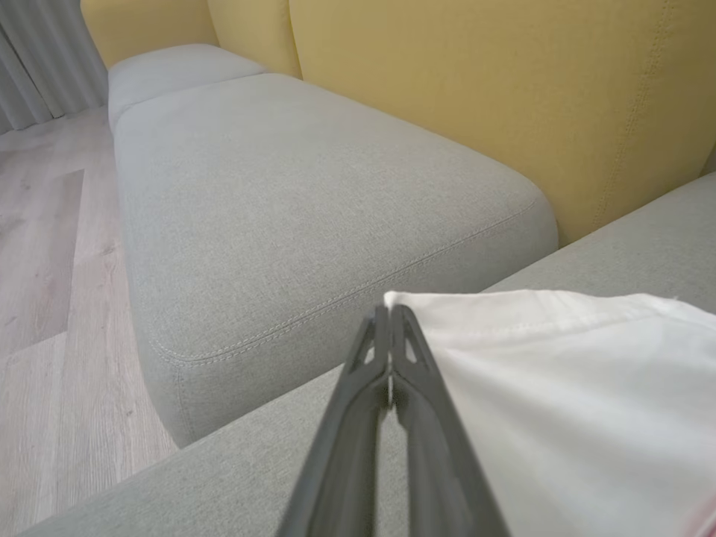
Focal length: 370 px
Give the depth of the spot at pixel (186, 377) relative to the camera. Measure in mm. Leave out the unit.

354

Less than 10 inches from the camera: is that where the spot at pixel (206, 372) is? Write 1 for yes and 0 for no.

0

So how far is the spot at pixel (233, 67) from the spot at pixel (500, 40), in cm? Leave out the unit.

110.7

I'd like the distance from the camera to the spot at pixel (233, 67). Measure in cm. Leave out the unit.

134.7

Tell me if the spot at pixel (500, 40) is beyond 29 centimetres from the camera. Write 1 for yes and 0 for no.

1

